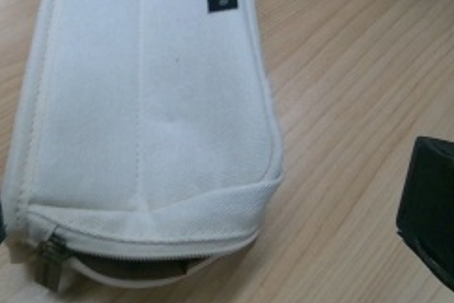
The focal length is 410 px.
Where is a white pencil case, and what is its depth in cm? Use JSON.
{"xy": [142, 182], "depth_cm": 14.4}
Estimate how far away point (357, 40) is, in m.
0.240
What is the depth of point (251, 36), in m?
0.163
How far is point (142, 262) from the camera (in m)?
0.138
